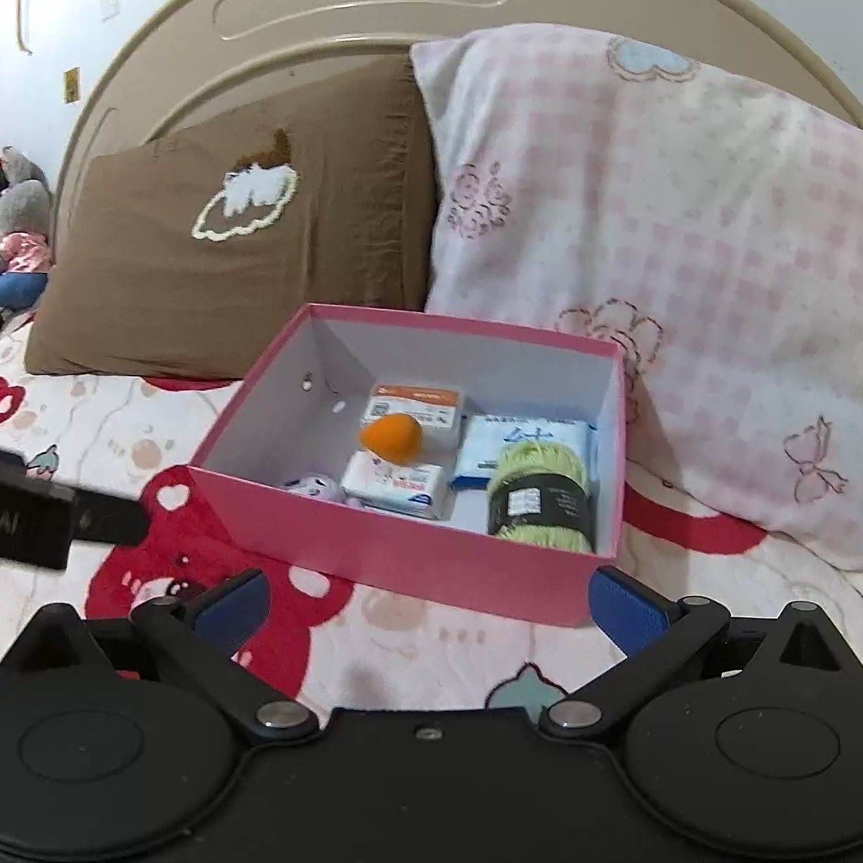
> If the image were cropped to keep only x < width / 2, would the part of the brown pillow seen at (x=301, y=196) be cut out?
No
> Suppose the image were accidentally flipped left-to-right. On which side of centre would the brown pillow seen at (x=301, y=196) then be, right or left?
Right
